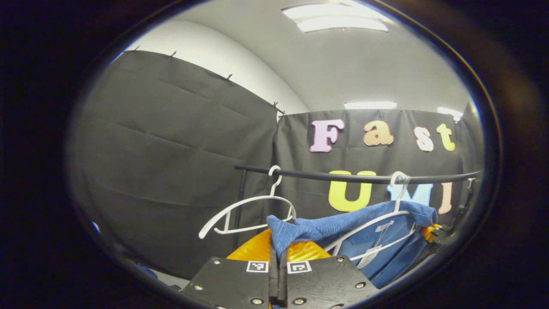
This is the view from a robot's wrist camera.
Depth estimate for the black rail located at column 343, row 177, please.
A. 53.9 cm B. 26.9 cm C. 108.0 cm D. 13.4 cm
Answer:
B
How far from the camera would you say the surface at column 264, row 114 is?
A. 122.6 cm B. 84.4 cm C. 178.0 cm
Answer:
A
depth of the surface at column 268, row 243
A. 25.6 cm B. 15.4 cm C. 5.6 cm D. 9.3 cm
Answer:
D
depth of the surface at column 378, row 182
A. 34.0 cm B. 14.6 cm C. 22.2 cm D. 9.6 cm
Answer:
C
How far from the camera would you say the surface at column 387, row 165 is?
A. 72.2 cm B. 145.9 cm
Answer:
A
